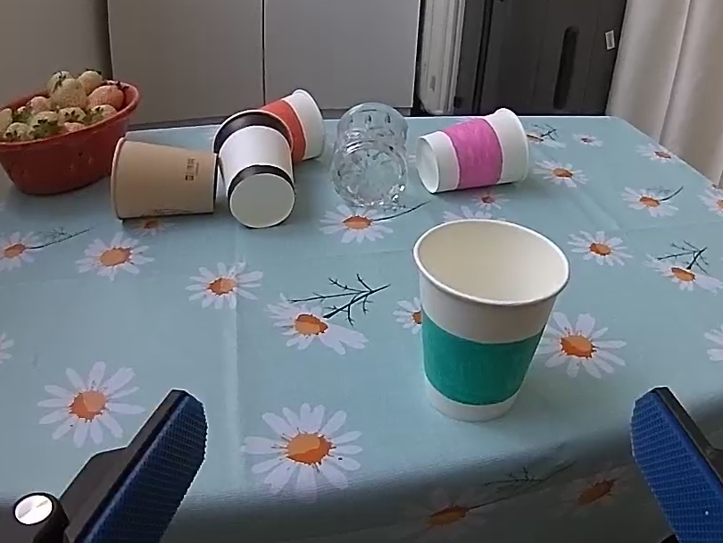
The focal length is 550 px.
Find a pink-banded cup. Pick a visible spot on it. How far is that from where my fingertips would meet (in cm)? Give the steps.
Where the fingertips would meet: pixel (422, 388), depth ≈ 13.1 cm
Pink-banded cup: pixel (472, 163), depth ≈ 49.5 cm
Ahead = object depth - fingertip depth = 49.5 - 13.1 = 36.4 cm
Right of the fingertips ≈ 4.5 cm
Down from the fingertips ≈ -10.8 cm
Straight-line distance = sqrt(ahead^2 + right^2 + down^2) = sqrt(36.4^2 + 4.5^2 + (-10.8)^2) = 38.2 cm
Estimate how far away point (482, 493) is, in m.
0.276
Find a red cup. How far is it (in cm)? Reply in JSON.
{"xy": [294, 120], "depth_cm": 50.6}
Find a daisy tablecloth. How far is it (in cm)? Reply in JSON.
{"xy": [206, 352], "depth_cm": 31.6}
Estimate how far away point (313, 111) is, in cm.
51.5
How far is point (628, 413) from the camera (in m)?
0.301
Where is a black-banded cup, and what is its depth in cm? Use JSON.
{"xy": [254, 173], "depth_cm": 41.2}
